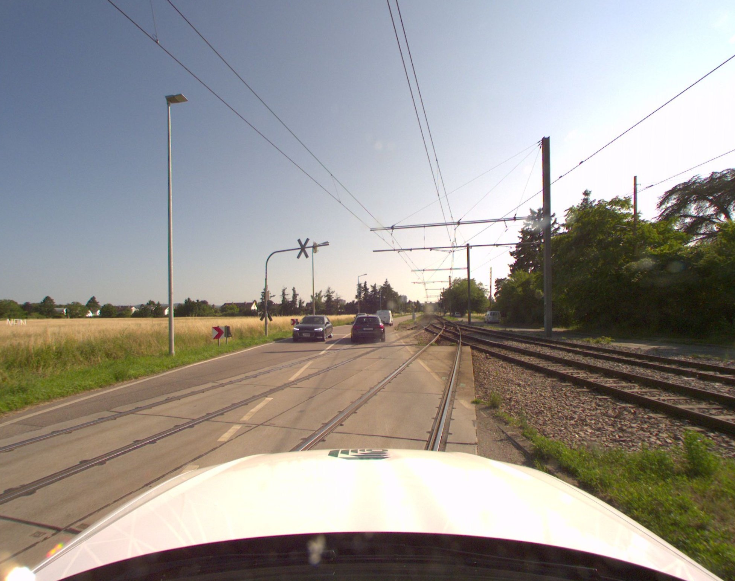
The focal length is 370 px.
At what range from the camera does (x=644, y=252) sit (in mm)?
27247

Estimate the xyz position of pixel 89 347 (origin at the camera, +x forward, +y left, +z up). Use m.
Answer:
(9.55, 7.60, -1.53)

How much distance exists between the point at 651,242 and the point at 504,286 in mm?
23329

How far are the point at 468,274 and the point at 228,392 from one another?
45.7 m

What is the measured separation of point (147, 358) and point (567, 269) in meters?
28.3

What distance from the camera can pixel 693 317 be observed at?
83.4ft

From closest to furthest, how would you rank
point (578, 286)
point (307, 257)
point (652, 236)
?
1. point (307, 257)
2. point (652, 236)
3. point (578, 286)

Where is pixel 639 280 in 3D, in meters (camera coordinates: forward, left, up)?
(24.43, -17.51, 0.59)

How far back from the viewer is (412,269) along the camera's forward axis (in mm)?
50840

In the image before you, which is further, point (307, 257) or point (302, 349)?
point (307, 257)

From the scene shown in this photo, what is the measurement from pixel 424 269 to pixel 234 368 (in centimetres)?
4231

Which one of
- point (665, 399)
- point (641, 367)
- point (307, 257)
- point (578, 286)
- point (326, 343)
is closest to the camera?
point (665, 399)

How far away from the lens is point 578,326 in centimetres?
3307

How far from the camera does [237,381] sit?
8.22 meters

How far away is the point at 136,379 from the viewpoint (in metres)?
8.28

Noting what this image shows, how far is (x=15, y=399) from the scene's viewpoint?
5.75m

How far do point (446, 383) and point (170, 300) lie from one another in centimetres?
931

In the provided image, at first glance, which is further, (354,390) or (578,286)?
(578,286)

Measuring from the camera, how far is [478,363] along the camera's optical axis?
10.9 m

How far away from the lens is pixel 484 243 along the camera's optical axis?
24037 mm

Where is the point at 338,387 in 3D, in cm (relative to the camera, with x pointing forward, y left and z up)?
(746, 62, -199)

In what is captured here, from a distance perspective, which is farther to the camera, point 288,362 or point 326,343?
point 326,343

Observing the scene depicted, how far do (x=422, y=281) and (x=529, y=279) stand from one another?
13.3m
